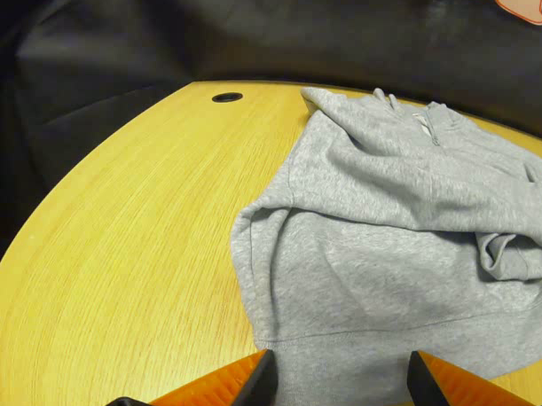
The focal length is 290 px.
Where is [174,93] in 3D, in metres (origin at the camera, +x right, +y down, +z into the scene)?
(-0.207, -0.254, 0.519)

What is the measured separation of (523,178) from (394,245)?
291 millimetres

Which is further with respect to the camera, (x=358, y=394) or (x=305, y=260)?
(x=305, y=260)

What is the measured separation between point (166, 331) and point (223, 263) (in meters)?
0.065

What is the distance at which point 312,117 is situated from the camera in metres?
0.313

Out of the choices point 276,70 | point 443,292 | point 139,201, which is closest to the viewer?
point 443,292

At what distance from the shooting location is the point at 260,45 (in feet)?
1.595

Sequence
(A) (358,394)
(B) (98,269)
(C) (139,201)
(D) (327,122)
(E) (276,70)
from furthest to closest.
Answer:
(E) (276,70) → (D) (327,122) → (C) (139,201) → (B) (98,269) → (A) (358,394)

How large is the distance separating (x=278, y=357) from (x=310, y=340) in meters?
0.021

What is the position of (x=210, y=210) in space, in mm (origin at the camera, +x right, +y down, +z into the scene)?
(-51, 6, 234)

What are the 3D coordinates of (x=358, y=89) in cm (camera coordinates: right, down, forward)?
(16.0, -26.5, 51.5)

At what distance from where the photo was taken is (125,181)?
28.4 centimetres

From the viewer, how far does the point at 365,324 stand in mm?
144

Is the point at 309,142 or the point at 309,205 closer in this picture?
the point at 309,205

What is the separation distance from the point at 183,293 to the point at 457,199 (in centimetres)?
20.7

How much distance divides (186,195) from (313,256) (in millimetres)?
135

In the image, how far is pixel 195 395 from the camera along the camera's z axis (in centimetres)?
8.6

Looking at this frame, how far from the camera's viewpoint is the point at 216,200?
0.802 feet

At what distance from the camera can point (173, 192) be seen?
25.7 centimetres

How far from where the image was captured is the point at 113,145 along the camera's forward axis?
35.8 cm

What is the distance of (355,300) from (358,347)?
34 mm

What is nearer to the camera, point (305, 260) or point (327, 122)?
point (305, 260)

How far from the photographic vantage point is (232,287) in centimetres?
17.5
